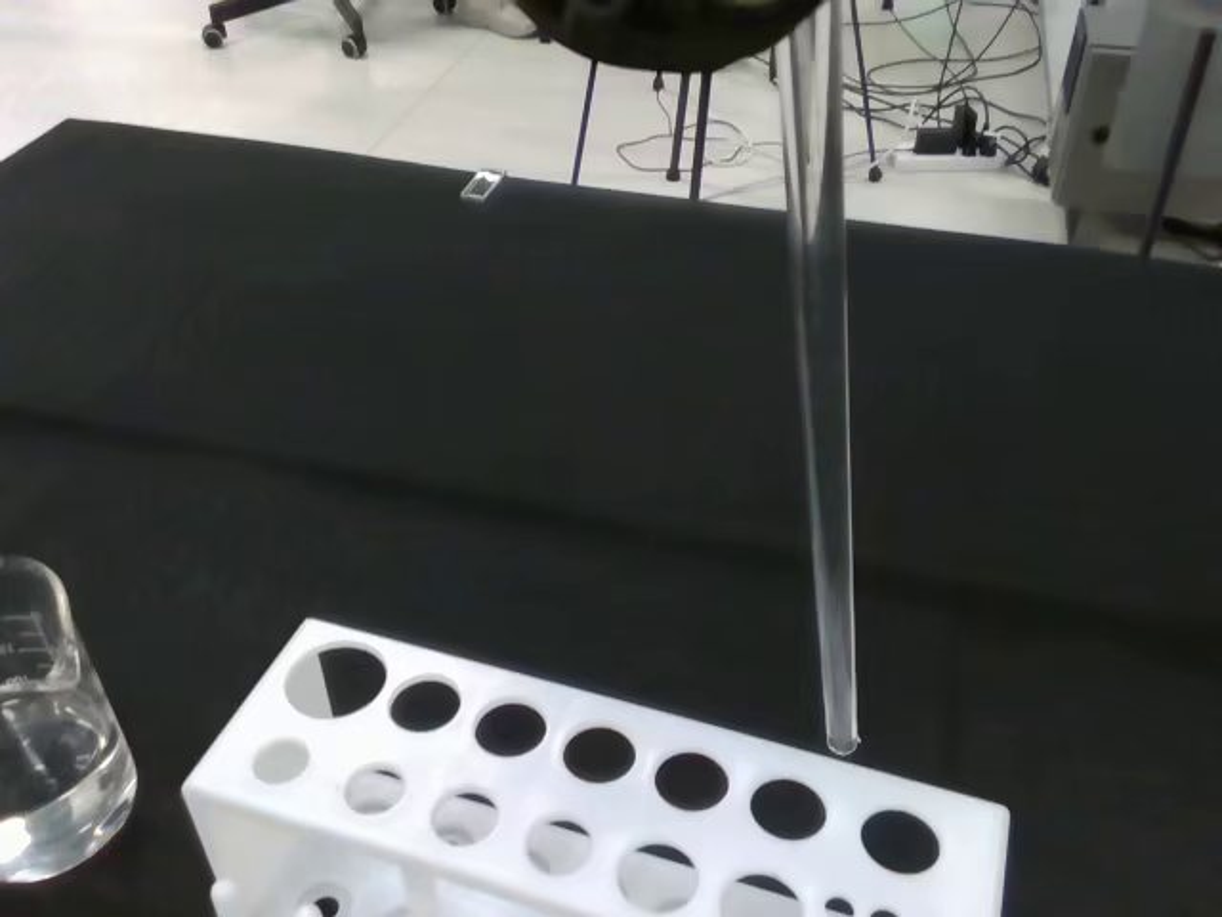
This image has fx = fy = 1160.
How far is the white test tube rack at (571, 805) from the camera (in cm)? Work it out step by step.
Physical span ≈ 19.8 cm
Edges: (193, 767), (869, 767)
Apparent span = 869 - 193 = 676 px
Depth = focal length × physical span / apparent span = 1160 × 19.8 / 676 = 34.0 cm
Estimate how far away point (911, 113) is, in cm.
269.5
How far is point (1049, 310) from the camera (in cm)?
70.6
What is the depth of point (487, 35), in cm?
303.6
